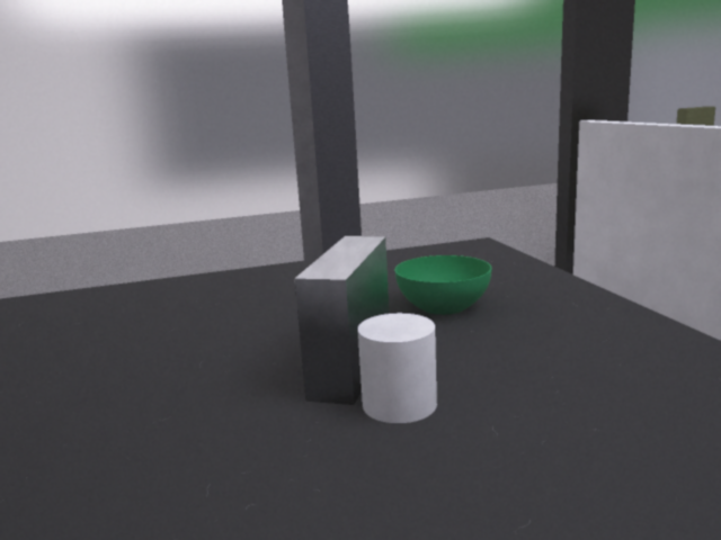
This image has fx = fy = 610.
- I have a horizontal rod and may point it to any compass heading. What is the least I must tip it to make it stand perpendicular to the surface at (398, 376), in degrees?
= 0
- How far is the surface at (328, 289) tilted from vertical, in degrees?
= 0
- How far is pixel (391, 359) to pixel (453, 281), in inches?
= 8.2
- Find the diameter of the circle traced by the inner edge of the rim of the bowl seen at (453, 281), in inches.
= 4.1
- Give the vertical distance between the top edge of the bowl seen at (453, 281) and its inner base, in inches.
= 1.6
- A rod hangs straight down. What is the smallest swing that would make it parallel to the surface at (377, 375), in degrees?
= 0
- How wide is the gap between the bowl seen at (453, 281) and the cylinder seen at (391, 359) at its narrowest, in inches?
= 5.7
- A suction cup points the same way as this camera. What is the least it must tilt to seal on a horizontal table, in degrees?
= 74
